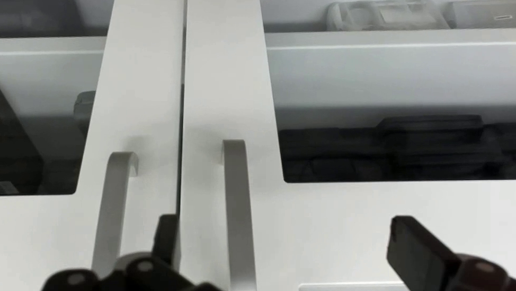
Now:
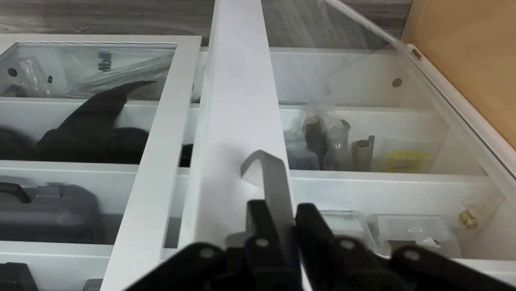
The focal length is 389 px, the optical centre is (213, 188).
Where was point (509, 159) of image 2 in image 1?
out of view
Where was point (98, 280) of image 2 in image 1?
[91, 92]
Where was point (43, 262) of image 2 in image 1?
[9, 66]
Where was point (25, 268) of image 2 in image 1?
out of view
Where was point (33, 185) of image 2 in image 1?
out of view
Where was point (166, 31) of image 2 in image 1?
out of view
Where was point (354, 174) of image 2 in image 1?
out of view
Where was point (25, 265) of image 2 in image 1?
out of view
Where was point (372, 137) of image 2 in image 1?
out of view
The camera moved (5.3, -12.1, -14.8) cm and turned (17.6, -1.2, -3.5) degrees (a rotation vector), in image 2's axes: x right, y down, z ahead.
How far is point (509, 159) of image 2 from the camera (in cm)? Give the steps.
In image 1: out of view, so can't triangulate
Depth: about 72.2 cm
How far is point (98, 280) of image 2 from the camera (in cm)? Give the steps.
In image 1: (91, 92)
Lens distortion: small
With the camera's turn undone = (91, 92) rotated by (-17.6, 1.2, 3.5) degrees = (106, 207)
Disparity in y = 207 - 280 = -73 px
Pixels from centre = 207 - 188 = 19 px
Depth = (focal length * move down - pixels from centre * move ahead) / disparity = (389 * (-12.1) - 19 * (-14.8)) / (-73) = (-4706.9 - (-281.2)) / (-73) = -4425.7 / (-73) = 60.6 cm
